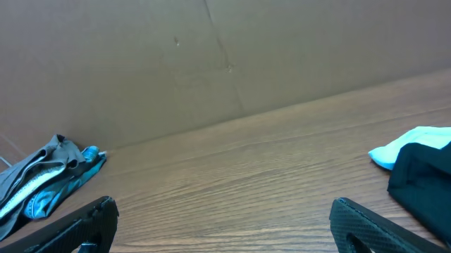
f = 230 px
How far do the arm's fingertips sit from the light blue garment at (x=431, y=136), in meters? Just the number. 0.380
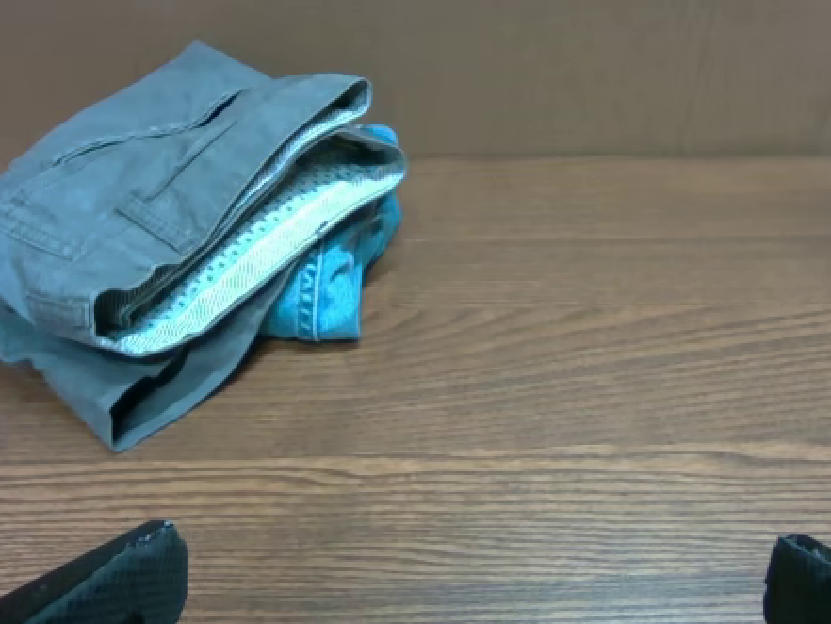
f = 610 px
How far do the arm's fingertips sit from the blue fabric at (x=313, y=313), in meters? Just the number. 0.287
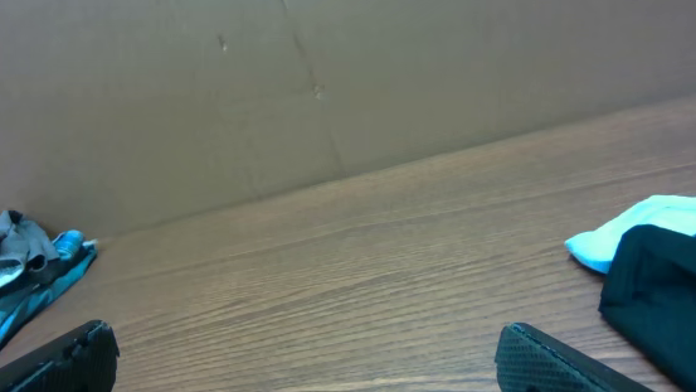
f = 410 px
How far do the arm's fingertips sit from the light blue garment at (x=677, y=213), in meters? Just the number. 0.380
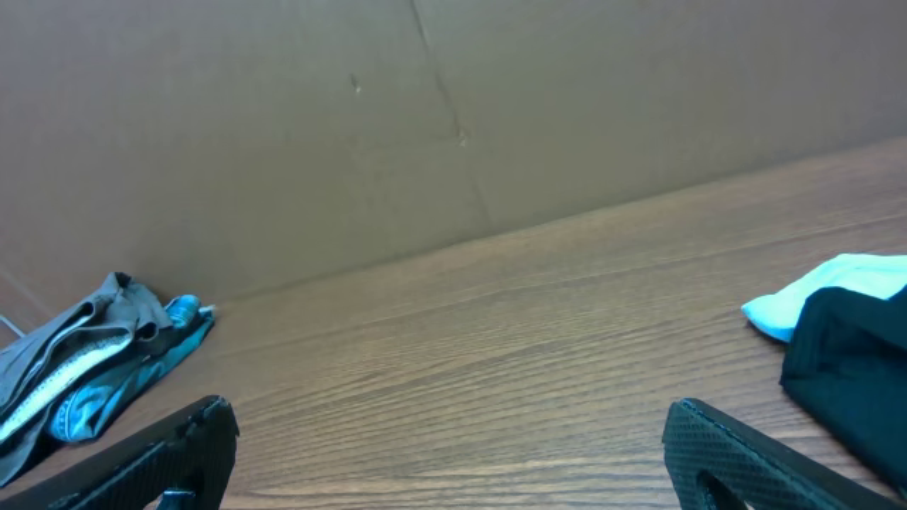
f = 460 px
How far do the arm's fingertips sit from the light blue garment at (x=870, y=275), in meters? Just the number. 0.379
